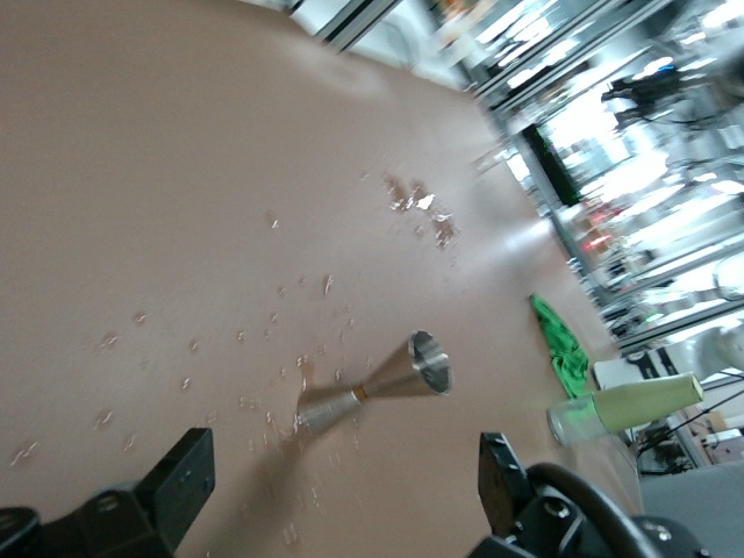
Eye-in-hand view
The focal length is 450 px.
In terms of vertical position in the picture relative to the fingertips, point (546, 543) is further down.
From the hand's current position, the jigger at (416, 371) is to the right.
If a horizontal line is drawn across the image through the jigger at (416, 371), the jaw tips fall below it.
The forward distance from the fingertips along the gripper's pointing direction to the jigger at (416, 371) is 13.8 cm.
